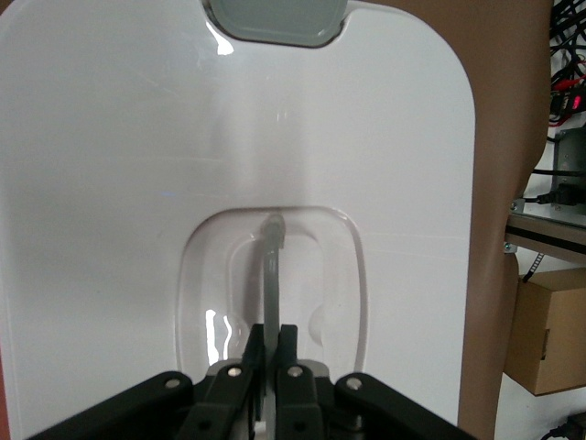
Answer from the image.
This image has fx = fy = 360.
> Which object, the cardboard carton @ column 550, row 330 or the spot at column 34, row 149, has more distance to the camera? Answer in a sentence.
Of the cardboard carton @ column 550, row 330 and the spot at column 34, row 149, the one farther from the camera is the cardboard carton @ column 550, row 330.
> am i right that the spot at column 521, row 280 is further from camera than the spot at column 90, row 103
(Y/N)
Y.
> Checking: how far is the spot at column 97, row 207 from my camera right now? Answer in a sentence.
The range from the camera to the spot at column 97, row 207 is 0.152 metres.
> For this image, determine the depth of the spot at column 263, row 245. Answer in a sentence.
The distance from the camera to the spot at column 263, row 245 is 0.167 metres.
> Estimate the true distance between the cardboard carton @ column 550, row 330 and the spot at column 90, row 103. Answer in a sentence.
The segment joining the cardboard carton @ column 550, row 330 and the spot at column 90, row 103 has a length of 0.603 metres.
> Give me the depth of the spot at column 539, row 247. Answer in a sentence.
The spot at column 539, row 247 has a depth from the camera of 0.439 metres.
